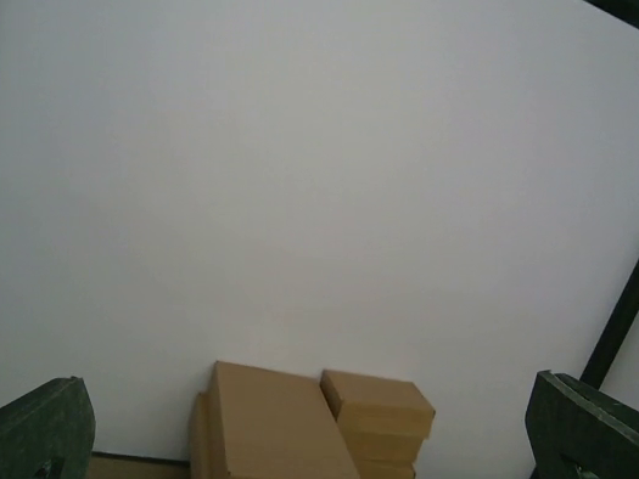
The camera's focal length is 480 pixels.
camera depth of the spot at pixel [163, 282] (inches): 28.9
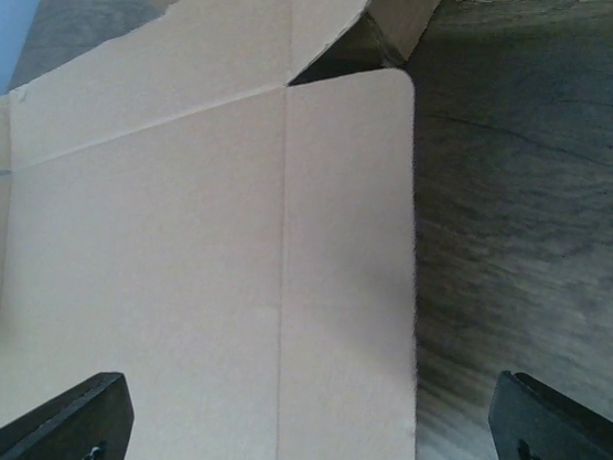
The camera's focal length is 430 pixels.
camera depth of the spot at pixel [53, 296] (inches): 10.3
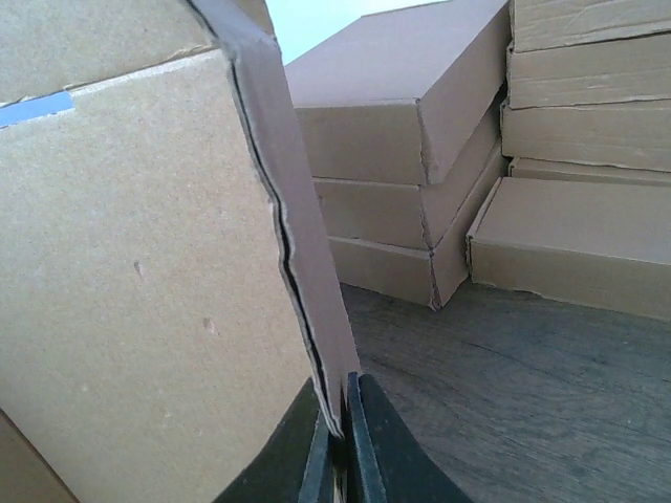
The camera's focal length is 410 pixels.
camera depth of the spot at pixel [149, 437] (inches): 7.0
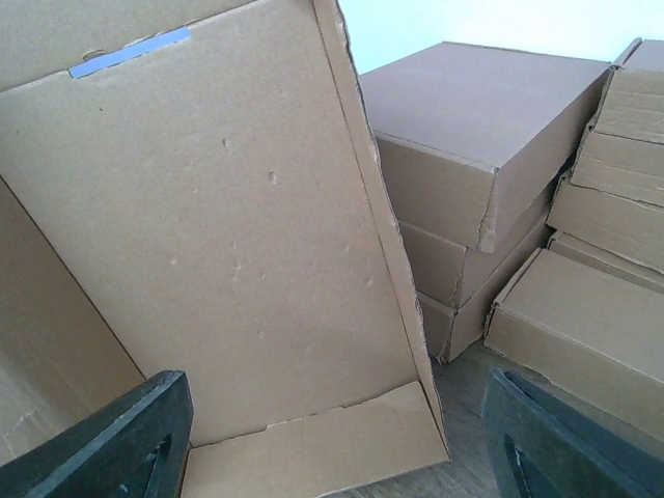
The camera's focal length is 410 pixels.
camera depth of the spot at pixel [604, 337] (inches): 11.7
